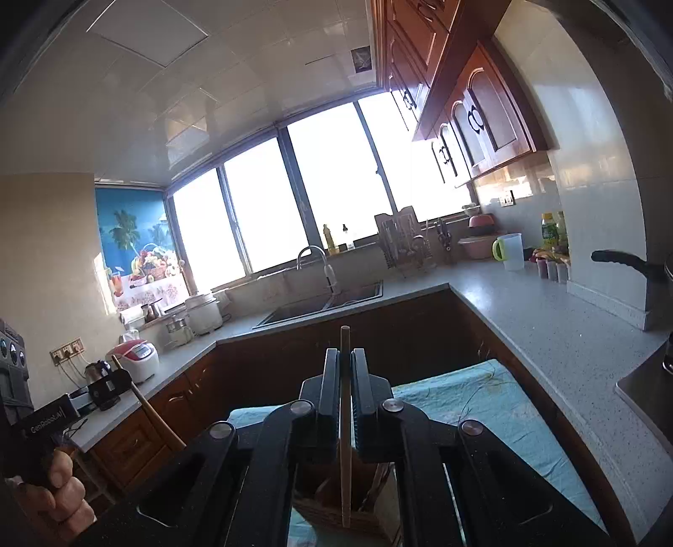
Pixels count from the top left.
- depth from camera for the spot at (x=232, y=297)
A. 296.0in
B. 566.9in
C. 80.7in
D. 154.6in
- C
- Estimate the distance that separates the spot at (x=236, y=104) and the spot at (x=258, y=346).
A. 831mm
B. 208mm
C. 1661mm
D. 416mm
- C
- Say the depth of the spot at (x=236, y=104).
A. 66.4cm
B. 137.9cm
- B
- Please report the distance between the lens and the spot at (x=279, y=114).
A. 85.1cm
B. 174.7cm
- B
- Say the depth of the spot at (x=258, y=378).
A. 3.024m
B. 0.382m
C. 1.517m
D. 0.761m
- C
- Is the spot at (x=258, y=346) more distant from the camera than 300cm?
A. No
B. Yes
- A
